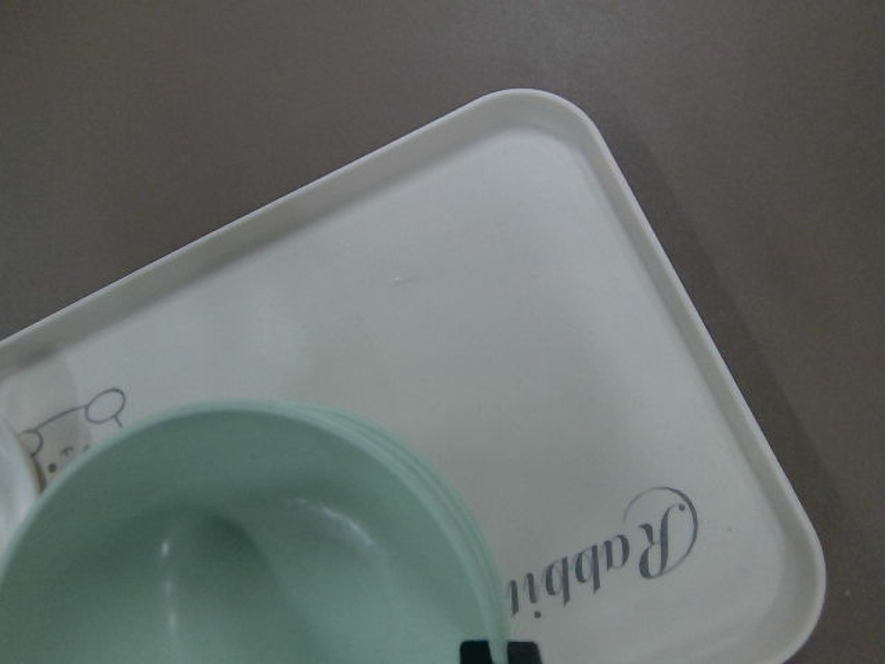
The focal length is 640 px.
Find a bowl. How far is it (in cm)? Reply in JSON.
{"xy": [266, 533], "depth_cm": 22.3}
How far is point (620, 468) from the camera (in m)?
0.228
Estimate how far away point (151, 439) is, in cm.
19.0
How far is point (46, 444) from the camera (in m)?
0.269
